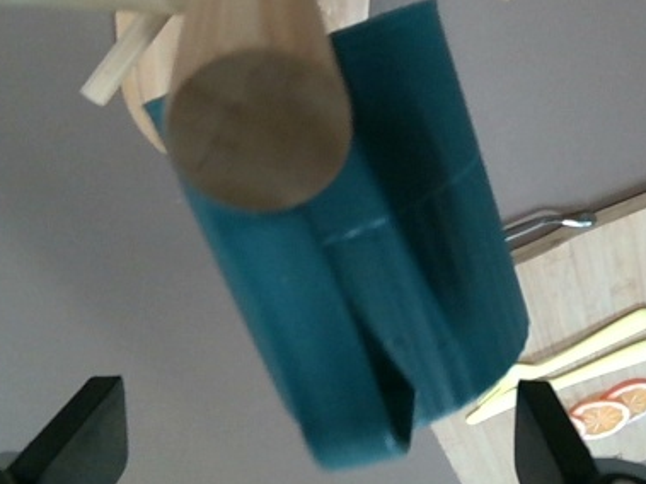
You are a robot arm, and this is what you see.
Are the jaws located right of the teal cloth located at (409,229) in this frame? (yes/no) No.
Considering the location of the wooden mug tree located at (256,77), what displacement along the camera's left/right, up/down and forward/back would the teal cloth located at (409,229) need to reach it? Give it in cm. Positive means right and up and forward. [-2.2, 2.3, -4.0]
